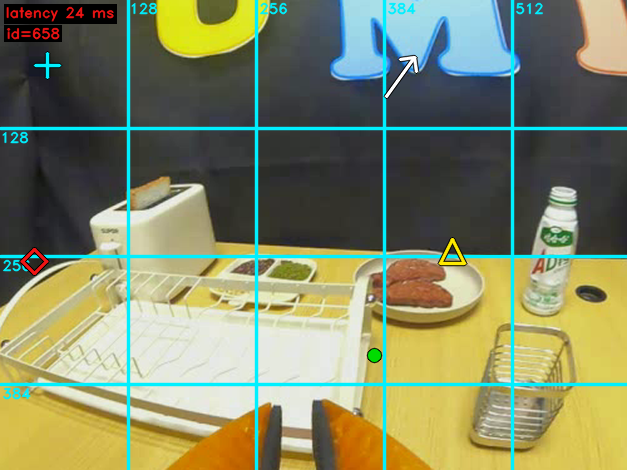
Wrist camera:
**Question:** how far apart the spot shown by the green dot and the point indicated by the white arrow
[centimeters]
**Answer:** 57.9 centimetres

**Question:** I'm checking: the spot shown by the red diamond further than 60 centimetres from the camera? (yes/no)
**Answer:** Yes

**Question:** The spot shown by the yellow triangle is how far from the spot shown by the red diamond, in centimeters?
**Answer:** 104.9 centimetres

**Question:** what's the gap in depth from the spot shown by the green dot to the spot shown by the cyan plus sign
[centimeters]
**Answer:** 37.3 centimetres

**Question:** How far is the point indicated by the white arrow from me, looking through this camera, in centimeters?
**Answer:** 66.3 centimetres

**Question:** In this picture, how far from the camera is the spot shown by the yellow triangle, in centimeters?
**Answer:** 76.4 centimetres

